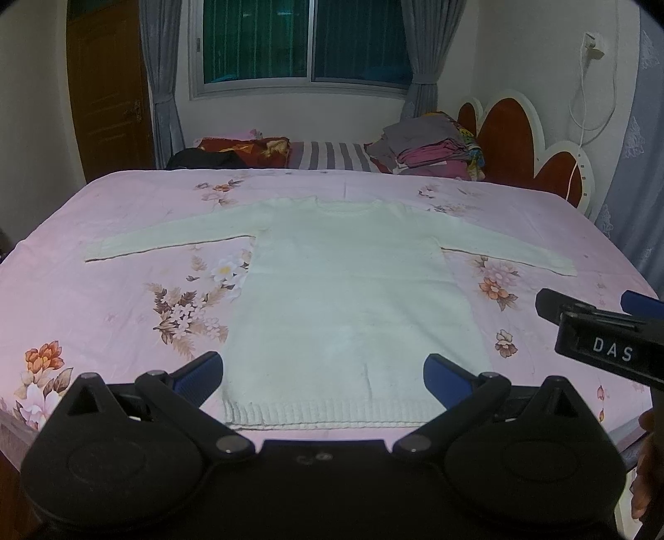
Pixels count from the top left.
Depth reading at pixel [496, 155]? (Unit: cm)
148.7 cm.
How far does the camera sit from the bed at [104, 299]? (Unit: cm)
43.0 cm.
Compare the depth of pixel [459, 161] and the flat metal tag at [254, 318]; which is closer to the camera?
Not in frame.
Point to the sweater.
[353, 291]
